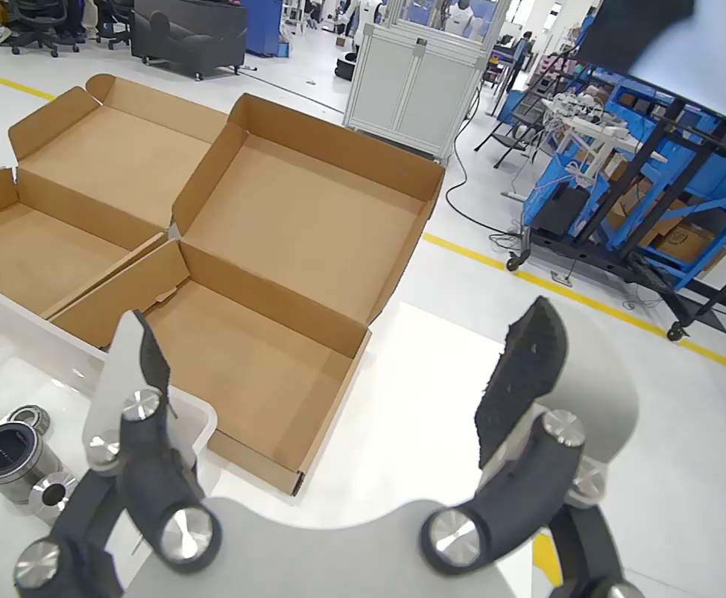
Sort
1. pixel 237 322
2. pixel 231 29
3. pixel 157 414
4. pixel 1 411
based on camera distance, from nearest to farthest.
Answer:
pixel 157 414 < pixel 1 411 < pixel 237 322 < pixel 231 29

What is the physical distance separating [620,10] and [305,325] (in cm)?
198.7

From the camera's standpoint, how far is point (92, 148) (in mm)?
565

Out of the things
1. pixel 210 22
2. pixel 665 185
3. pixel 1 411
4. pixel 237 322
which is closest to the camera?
pixel 1 411

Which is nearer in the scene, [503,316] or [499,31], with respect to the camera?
[503,316]

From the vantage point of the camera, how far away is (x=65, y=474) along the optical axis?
285 millimetres

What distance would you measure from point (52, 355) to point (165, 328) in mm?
132

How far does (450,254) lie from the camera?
199.9 centimetres

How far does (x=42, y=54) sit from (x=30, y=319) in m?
3.871

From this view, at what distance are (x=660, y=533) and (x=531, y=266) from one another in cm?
137.7

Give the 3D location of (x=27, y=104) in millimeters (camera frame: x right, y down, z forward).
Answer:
(-2046, -1190, 1897)

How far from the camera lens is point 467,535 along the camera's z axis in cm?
5.8

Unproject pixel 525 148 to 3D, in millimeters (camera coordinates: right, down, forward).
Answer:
(1700, -1575, 3741)

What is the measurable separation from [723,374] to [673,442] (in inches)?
32.80

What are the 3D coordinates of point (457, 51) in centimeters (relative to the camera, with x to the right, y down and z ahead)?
(64.4, -169.4, 238.5)

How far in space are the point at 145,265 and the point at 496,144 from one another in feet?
13.786

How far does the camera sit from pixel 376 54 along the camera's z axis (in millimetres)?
2516

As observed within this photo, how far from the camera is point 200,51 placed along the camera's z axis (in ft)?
9.307

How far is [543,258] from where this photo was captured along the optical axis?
7.331ft

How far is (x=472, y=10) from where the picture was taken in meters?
2.508

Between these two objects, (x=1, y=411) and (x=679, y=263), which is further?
(x=679, y=263)

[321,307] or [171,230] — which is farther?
[171,230]

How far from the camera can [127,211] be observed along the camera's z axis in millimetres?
512
